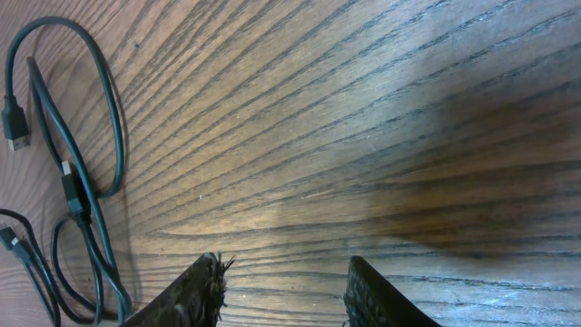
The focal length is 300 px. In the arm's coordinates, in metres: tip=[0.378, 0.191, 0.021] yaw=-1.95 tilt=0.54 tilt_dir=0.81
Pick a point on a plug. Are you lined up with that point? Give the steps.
Plug: at (14, 123)
Going straight down, the gripper lands at: (323, 232)
Gap right in the picture ~ -0.264 m
Gap up in the picture ~ 0.029 m
Picture right, in the arm's axes = (cos(yaw), sin(yaw)) = (cos(-1.95), sin(-1.95)) = (-0.370, -0.929)
Picture up, in the arm's axes = (-sin(yaw), cos(yaw)) = (0.929, -0.370)
Move = gap right * picture right + gap up * picture up = -0.264 * (-0.370, -0.929) + 0.029 * (0.929, -0.370) = (0.125, 0.235) m
New position = tip + move = (0.378, 0.191) + (0.125, 0.235) = (0.503, 0.426) m
Length of the move = sqrt(0.125**2 + 0.235**2) = 0.266 m
Lined up (within 0.02 m)? 0.266 >= 0.02, so no
